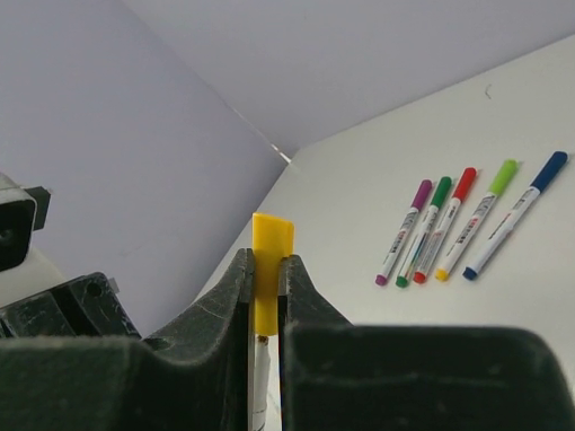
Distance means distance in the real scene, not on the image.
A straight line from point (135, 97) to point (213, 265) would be 36.2 centimetres long.
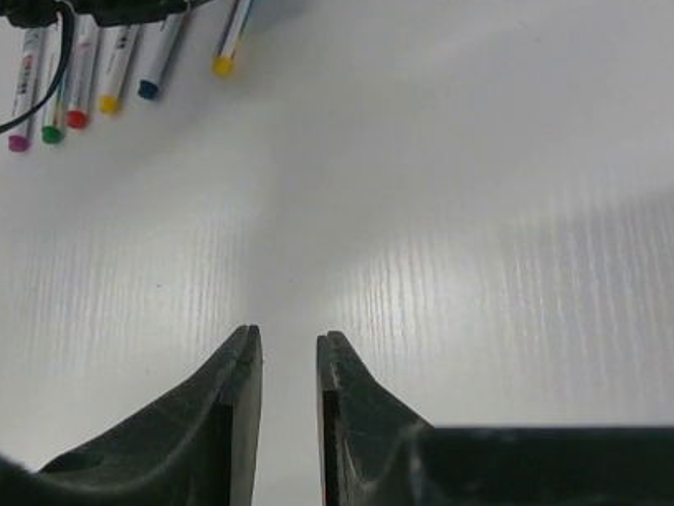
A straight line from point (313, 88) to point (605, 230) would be 15.2 centimetres long.
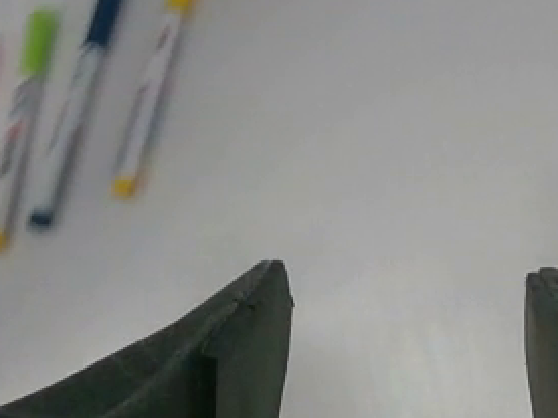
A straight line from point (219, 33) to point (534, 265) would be 20.9 centimetres long.
